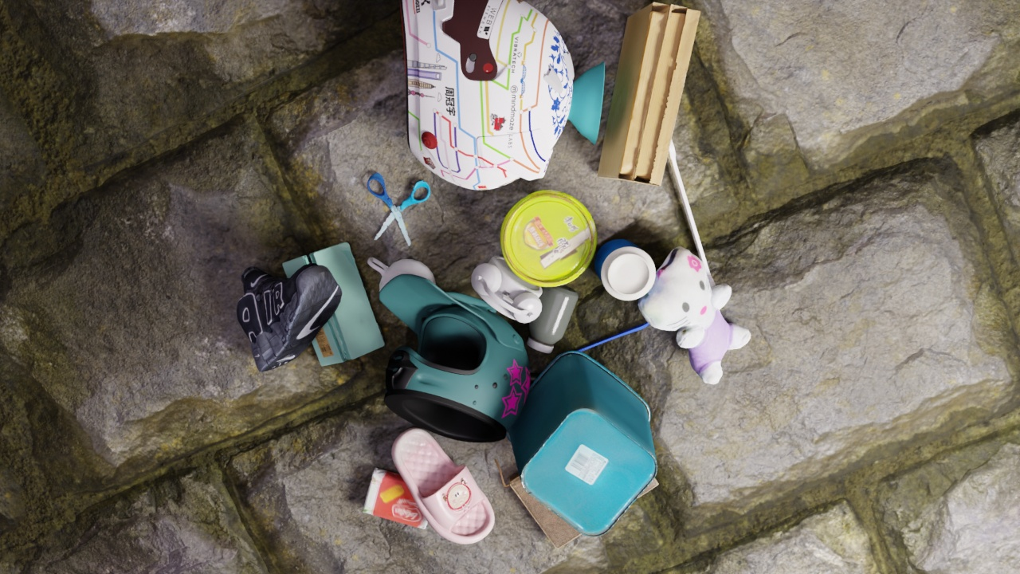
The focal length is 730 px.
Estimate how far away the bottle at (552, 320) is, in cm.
118.1
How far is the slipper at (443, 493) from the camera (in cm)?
121.6
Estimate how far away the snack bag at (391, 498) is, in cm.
125.5
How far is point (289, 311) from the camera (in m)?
1.101
